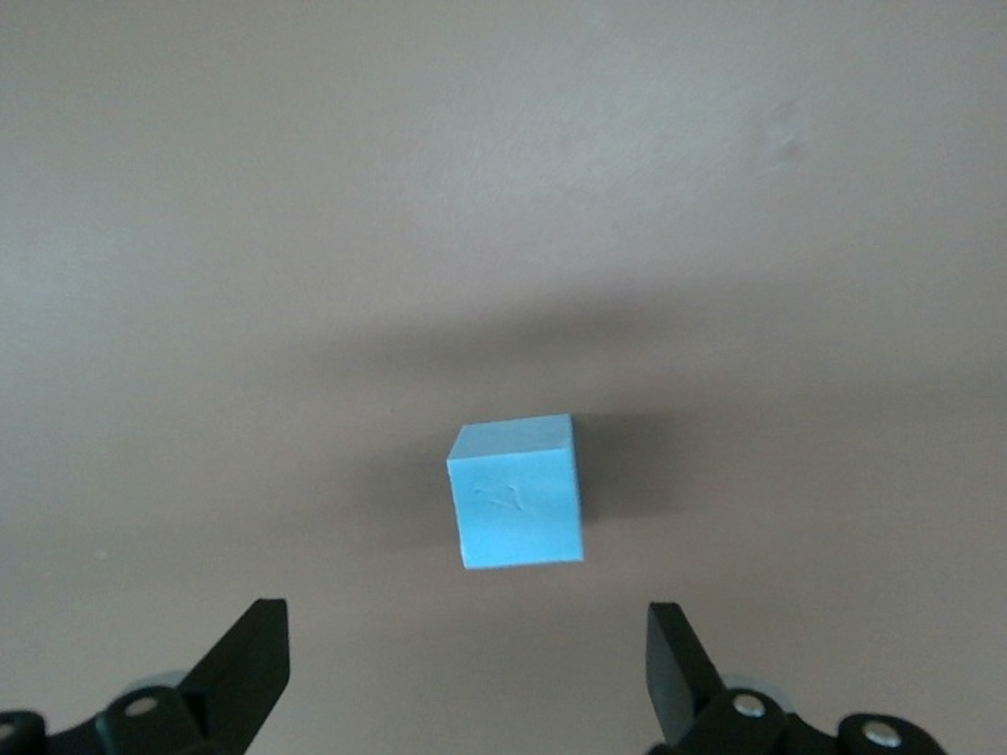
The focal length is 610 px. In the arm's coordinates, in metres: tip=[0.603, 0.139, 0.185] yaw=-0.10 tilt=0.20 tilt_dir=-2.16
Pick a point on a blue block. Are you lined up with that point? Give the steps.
Blue block: pixel (518, 493)
Spot straight below the gripper: (523, 402)
Offset right in the picture ≈ 0.002 m
Offset up in the picture ≈ -0.028 m
Picture right, in the arm's axes = (cos(yaw), sin(yaw)) = (cos(-0.10), sin(-0.10)) = (0.995, -0.100)
Picture up, in the arm's axes = (-sin(yaw), cos(yaw)) = (0.100, 0.995)
Move = offset right × picture right + offset up × picture up = 0.002 × (0.995, -0.100) + (-0.028) × (0.100, 0.995) = (-0.001, -0.028) m
Target = tip + move = (0.603, 0.139) + (-0.001, -0.028) = (0.602, 0.111) m
Length of the move = √((-0.001)² + (-0.028)²) = 0.028 m
Lined up (within 0.02 m)? 0.028 ≥ 0.02, so no
